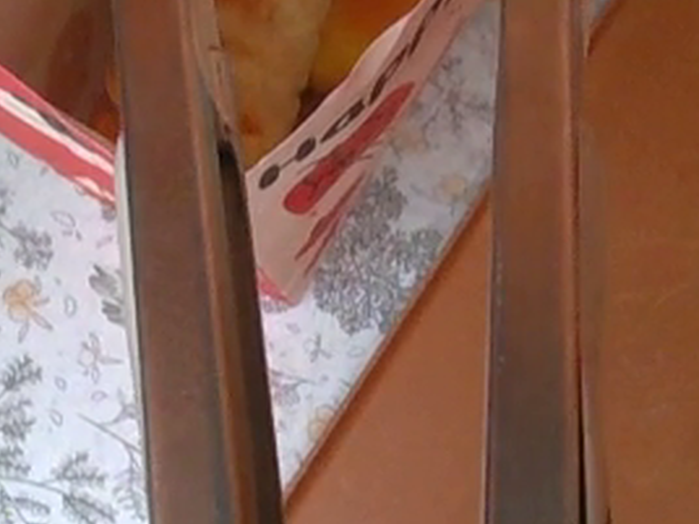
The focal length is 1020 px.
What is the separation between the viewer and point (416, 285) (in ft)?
1.442

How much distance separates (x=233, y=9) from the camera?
0.315m

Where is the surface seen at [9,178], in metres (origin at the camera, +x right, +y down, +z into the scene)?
(-0.150, -0.036, 0.455)

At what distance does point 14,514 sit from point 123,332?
92 millimetres

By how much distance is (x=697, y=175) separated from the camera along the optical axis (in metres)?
0.437

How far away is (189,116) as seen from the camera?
9.4 centimetres

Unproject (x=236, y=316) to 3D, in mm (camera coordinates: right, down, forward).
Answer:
(-10, 5, 88)

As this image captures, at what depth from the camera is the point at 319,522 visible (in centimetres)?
42.4

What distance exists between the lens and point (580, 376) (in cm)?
8.2

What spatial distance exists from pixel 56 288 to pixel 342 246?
12.7 cm

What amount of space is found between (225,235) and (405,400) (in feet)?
1.135

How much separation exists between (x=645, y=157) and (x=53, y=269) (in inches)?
10.30

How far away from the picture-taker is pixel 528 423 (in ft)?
0.264

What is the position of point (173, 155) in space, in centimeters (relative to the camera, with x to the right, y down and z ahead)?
(-1.6, -0.9, 9.2)

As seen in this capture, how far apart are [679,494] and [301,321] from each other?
176mm

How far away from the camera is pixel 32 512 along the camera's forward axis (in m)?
0.434

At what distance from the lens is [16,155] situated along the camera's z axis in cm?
45.7
